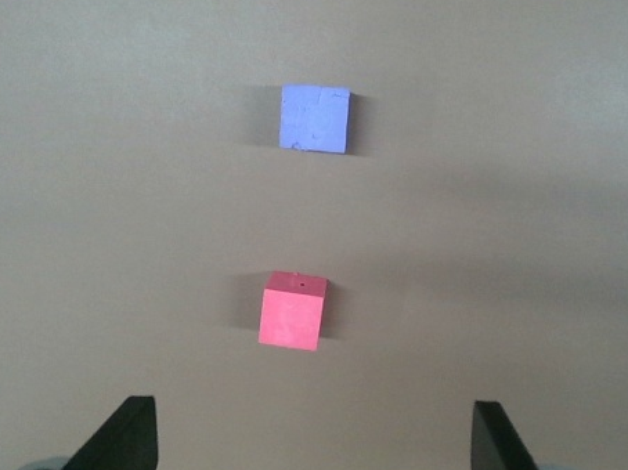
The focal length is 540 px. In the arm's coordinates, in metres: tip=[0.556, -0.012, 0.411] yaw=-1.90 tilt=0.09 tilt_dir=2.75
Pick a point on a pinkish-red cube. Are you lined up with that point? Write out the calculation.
Pinkish-red cube: pixel (292, 313)
Spot straight below the gripper: (341, 217)
Gap right in the image ≈ -0.050 m
Gap up in the image ≈ -0.089 m
Image right, in the arm's axes = (cos(yaw), sin(yaw)) = (cos(-1.90), sin(-1.90)) = (-0.323, -0.946)
Image up, in the arm's axes = (-sin(yaw), cos(yaw)) = (0.946, -0.323)
Move = gap right * image right + gap up * image up = -0.050 * (-0.323, -0.946) + (-0.089) * (0.946, -0.323) = (-0.068, 0.076) m
New position = tip + move = (0.556, -0.012) + (-0.068, 0.076) = (0.488, 0.064) m
Distance to move = sqrt((-0.068)^2 + 0.076^2) = 0.102 m
Lined up (within 0.02 m)? 0.102 >= 0.02, so no
